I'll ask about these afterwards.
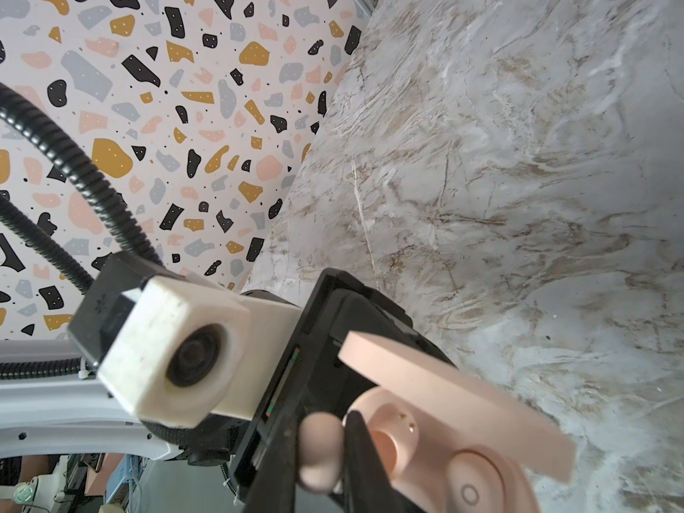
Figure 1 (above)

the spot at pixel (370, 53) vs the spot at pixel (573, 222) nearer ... spot at pixel (573, 222)
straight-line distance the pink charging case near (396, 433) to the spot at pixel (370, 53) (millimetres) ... 679
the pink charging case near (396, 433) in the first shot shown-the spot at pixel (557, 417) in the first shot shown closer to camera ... pink charging case near (396, 433) in the first shot shown
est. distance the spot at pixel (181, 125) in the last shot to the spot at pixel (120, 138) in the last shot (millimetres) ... 104
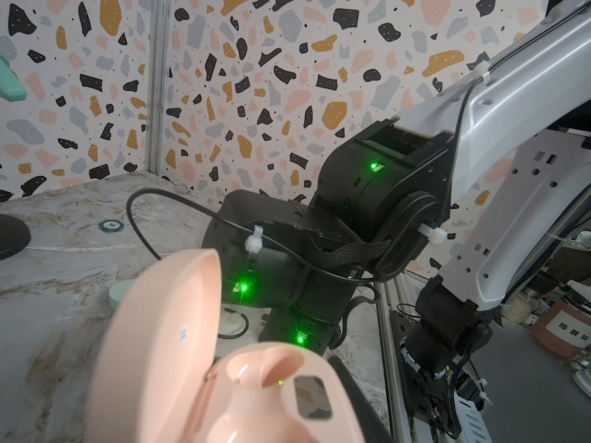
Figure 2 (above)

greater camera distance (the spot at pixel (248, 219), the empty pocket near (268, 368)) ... spot at pixel (248, 219)
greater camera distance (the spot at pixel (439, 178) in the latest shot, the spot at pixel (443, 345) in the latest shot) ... spot at pixel (443, 345) in the latest shot
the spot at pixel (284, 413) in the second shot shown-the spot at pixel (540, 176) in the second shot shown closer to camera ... spot at pixel (284, 413) in the second shot shown
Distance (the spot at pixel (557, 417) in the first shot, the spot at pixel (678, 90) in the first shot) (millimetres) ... 283
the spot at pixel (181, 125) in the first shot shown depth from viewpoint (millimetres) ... 583
